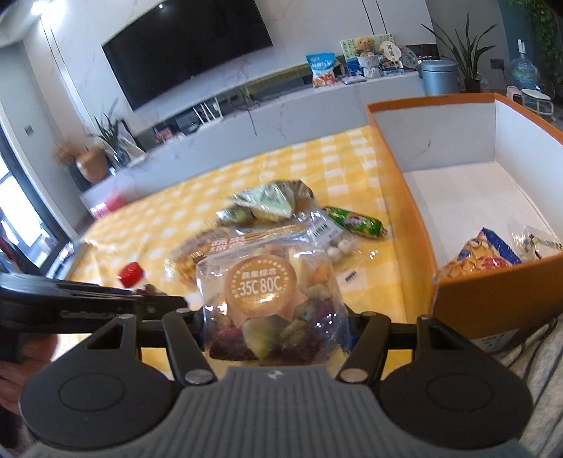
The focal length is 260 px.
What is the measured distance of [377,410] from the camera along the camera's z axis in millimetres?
47

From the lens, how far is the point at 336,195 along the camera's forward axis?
1.271 ft

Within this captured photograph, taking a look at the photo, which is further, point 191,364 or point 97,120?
point 97,120

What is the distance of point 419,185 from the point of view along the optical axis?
1.110ft

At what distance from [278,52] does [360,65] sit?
0.586 metres

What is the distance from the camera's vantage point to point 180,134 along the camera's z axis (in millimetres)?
2013

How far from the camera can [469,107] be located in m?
0.278

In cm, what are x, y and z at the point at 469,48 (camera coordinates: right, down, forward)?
(133.7, -131.9, 113.2)

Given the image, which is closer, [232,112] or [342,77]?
[342,77]

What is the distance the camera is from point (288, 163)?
0.527 metres

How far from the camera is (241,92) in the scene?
5.964 ft

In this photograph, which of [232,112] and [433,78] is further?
[232,112]

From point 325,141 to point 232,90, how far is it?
5.294 ft

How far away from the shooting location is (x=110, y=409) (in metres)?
0.041

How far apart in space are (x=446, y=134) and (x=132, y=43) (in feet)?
7.494

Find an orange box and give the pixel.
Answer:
[404,211]

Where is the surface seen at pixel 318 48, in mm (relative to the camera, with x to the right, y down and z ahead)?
(280, -1329, 1526)

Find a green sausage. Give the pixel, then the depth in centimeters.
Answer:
[355,223], 29.3 centimeters

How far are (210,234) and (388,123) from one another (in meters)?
0.295
